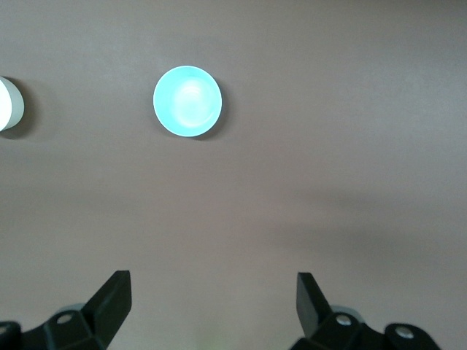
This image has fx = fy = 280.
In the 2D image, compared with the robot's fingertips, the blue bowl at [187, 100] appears higher.
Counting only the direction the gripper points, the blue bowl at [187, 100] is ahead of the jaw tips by 15.1 inches.
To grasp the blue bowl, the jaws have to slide left.
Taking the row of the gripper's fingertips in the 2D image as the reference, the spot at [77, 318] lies below it.
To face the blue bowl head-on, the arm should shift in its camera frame up.
